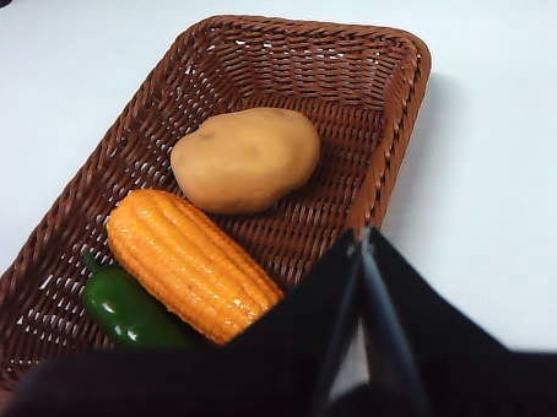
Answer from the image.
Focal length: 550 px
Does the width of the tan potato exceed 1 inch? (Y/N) Y
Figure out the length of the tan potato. 3.5 inches
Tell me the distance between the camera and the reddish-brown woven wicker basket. 14.5 inches
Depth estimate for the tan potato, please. 12.9 inches
